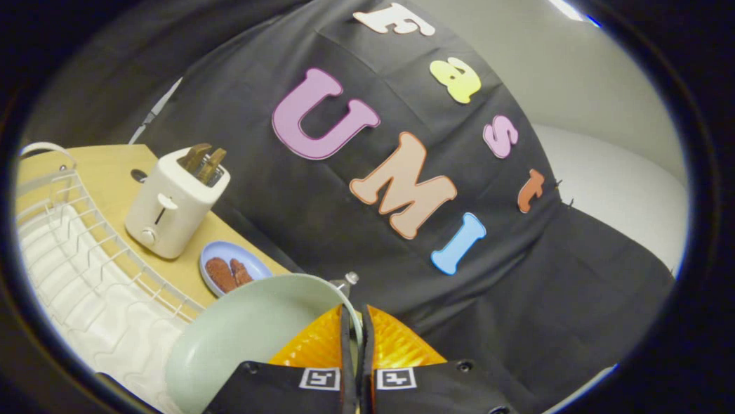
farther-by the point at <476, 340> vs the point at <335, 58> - 160mm
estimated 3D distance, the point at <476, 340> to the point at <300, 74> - 1570mm
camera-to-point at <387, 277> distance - 897mm
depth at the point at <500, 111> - 972mm
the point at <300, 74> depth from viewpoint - 701mm
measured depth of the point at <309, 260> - 820mm
